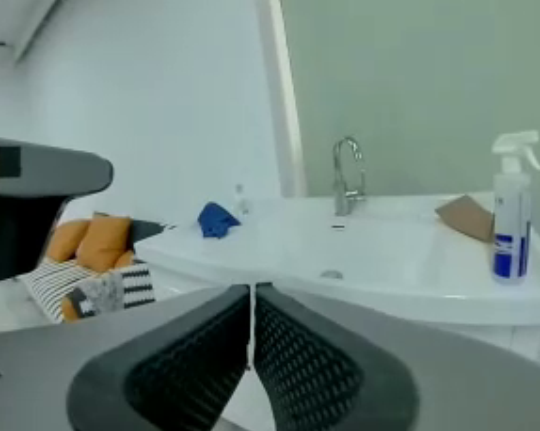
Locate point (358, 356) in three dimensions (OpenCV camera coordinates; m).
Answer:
(0.023, 0.038, 0.074)

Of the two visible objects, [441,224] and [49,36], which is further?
[49,36]

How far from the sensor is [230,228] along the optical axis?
998mm

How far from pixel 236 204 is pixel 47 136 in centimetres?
284.1

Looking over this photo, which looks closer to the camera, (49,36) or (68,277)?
(68,277)

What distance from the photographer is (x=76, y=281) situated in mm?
1492

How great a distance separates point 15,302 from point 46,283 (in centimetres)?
89.3

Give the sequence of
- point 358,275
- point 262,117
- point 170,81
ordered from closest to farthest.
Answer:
point 358,275
point 262,117
point 170,81

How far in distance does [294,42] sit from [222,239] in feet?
2.87

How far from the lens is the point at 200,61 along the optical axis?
1.15m

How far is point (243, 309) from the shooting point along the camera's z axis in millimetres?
109

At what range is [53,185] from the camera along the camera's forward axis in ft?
0.49

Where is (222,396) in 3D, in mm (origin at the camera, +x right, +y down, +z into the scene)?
(-17, 69, 102)

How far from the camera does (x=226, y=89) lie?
3.648ft

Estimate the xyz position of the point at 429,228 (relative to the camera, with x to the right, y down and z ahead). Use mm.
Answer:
(428, 49, 720)

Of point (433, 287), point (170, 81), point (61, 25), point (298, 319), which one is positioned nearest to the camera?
point (298, 319)

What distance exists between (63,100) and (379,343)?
3042mm

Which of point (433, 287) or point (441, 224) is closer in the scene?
point (433, 287)

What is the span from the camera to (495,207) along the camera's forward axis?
41.2 cm

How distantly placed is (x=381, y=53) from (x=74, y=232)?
7.477 feet

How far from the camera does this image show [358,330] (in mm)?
87

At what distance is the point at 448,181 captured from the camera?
0.94m

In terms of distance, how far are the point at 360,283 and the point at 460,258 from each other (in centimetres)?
23.7
